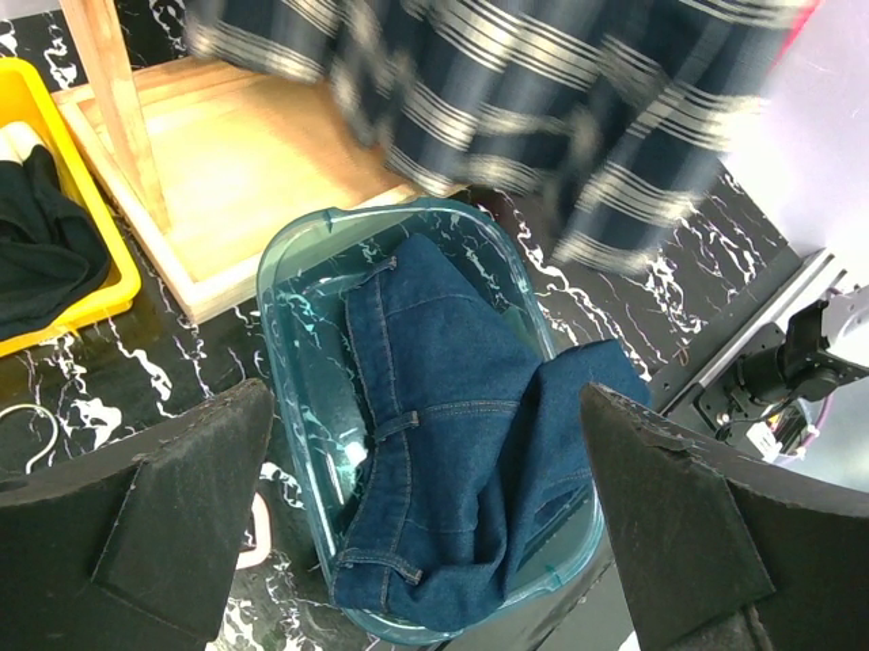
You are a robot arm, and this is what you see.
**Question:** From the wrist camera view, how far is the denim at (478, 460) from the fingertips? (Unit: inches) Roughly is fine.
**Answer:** 10

